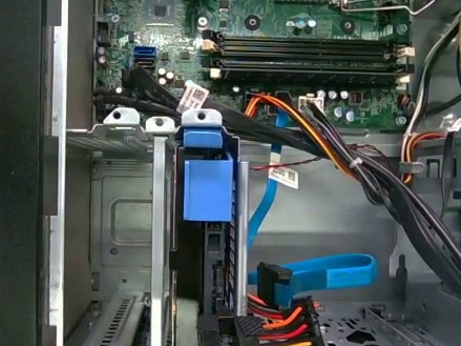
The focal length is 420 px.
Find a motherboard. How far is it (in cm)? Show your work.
Position in the image: (222, 3)
Edge pixels: (96, 24), (409, 24)
Size in pixels = 409 - 96 = 313 px
Real size ≈ 24.5 cm
Distance from the camera = focal length * real size / size in pixels = 420 * 24.5 / 313 = 32.9 cm
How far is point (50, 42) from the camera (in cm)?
16.7
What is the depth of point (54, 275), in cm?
16.9
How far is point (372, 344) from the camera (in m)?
0.28
